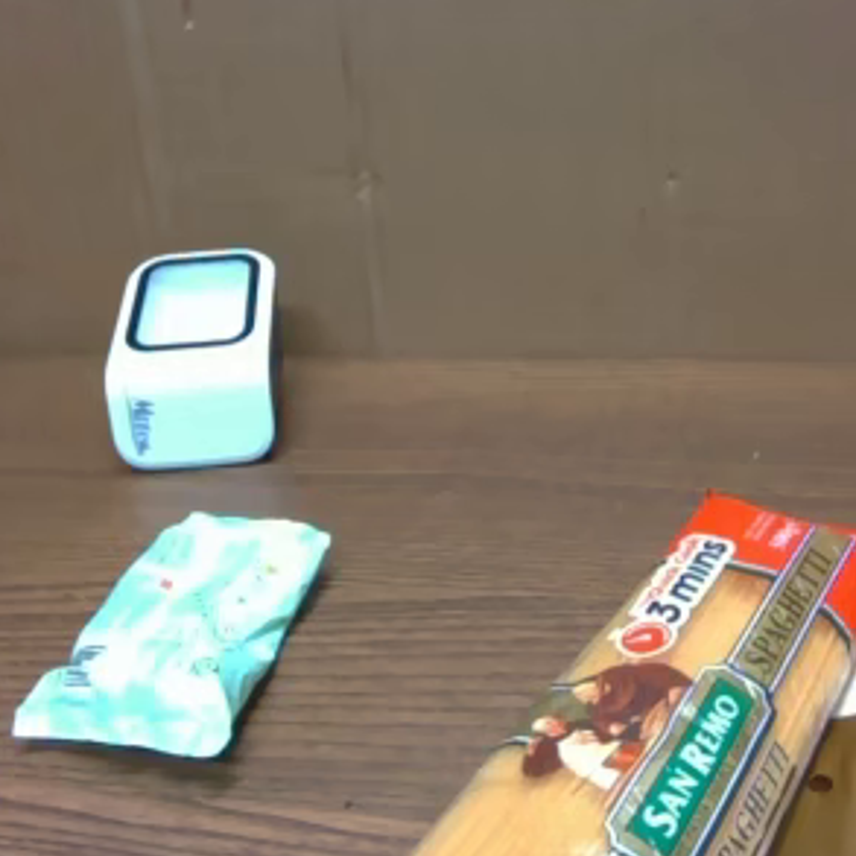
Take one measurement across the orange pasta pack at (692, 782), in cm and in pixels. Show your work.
True size ≈ 8.0 cm
Endpoints: (561, 675), (766, 843)
Size in pixels = √((766 − 561)² + (843 − 675)²) = 265 px
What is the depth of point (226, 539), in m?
0.421
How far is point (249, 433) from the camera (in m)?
0.530
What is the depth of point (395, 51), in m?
0.576
